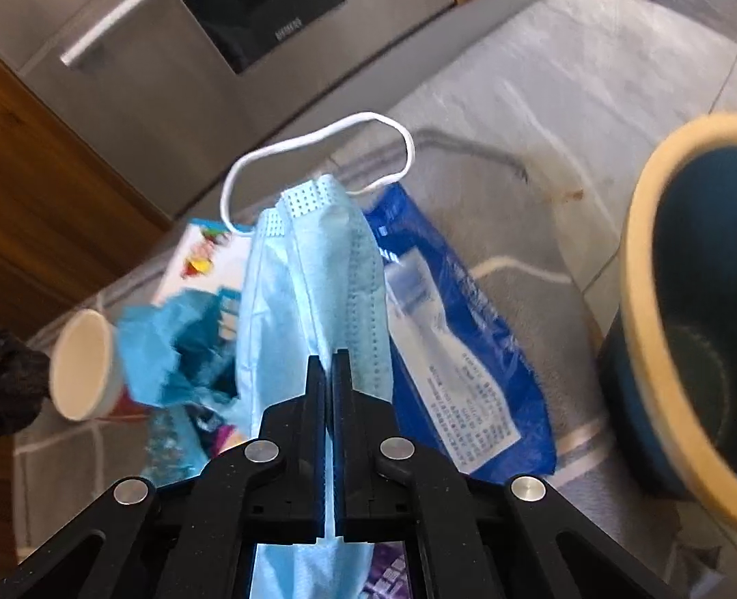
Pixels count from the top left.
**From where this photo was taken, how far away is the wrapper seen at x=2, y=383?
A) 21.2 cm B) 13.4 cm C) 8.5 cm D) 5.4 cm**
A

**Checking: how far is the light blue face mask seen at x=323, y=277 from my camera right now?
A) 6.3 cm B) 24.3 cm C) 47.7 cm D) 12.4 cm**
D

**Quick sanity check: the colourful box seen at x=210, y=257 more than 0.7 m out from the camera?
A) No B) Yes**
A

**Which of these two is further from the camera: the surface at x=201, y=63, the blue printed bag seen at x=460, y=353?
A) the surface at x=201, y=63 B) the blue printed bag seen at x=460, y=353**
A

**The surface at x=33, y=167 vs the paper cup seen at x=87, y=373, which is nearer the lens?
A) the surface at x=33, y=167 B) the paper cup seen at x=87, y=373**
B

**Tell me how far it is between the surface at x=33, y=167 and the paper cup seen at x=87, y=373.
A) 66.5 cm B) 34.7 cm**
B

